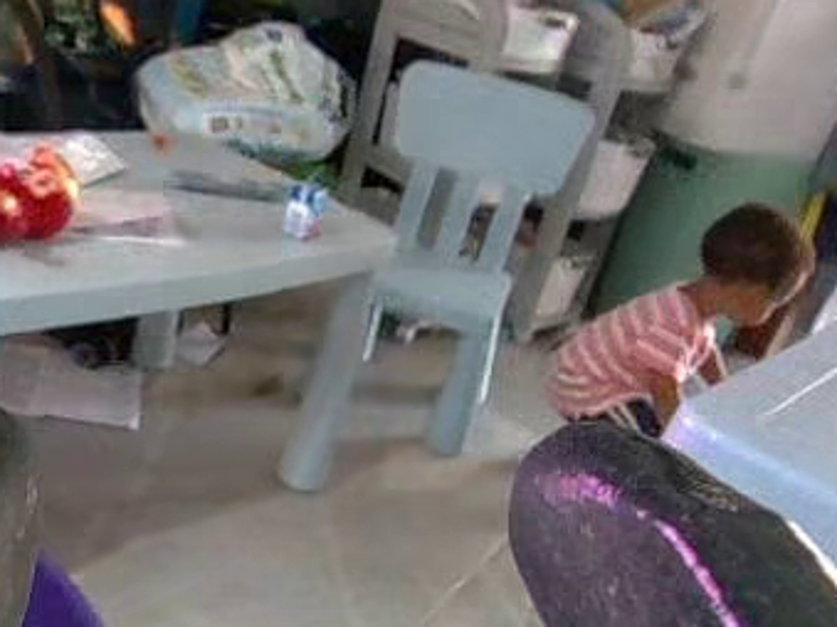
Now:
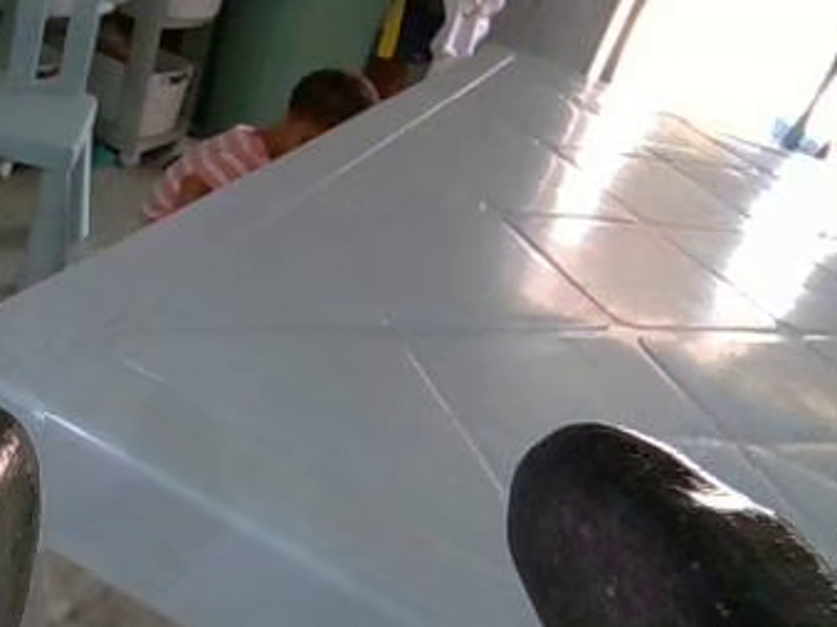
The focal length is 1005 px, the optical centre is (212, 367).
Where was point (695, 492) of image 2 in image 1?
on the gripper
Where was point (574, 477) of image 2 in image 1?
on the gripper
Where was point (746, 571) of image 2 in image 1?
on the gripper
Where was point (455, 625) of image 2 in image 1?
out of view
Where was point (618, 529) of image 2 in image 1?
on the gripper
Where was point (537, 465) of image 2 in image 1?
on the gripper
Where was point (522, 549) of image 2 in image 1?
on the gripper
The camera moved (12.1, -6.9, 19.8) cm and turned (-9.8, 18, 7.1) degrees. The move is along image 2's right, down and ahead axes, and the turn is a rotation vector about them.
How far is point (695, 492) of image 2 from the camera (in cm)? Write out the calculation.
In image 1: it moves with the camera, so can't triangulate
Depth ≈ 8.2 cm
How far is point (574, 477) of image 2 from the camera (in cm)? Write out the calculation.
In image 1: it moves with the camera, so can't triangulate
Depth ≈ 9.5 cm
